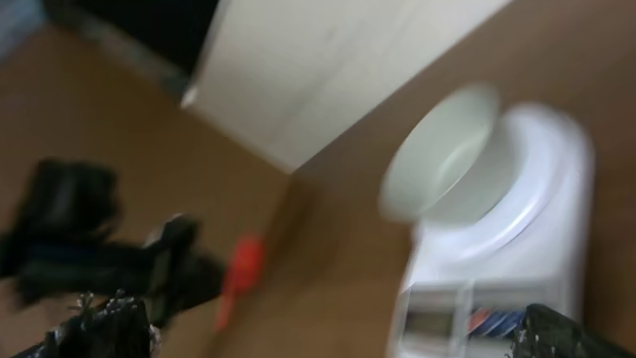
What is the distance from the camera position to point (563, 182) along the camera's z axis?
0.252m

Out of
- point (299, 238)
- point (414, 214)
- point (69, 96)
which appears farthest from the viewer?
point (69, 96)

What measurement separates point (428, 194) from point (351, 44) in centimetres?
46.7

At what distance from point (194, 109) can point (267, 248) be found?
480mm

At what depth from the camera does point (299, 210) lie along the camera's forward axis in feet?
2.936

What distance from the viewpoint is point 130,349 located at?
0.087 m

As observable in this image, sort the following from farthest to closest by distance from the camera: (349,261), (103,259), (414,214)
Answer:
(349,261) → (103,259) → (414,214)

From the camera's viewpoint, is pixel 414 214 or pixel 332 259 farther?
pixel 332 259

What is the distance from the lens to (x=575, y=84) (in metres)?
0.333

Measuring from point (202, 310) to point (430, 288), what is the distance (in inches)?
31.10

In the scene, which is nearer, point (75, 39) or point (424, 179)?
point (424, 179)

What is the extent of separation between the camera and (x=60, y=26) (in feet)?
3.477

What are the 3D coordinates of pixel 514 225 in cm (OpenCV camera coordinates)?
(13.6, 3.2, 25.7)

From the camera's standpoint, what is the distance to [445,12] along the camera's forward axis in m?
0.602

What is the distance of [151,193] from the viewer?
1.006 meters

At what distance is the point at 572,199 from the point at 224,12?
2.457ft

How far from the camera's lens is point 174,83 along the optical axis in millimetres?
1134

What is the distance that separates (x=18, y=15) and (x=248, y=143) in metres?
0.716

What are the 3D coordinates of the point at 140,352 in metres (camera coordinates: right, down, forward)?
(-0.041, 0.041, 0.091)

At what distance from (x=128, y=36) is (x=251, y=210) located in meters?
0.561

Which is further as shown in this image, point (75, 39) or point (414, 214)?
point (75, 39)

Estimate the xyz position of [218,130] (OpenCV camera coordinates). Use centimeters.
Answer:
(-29.2, -14.3, 114.7)

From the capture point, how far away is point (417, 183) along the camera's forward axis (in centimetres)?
35.6
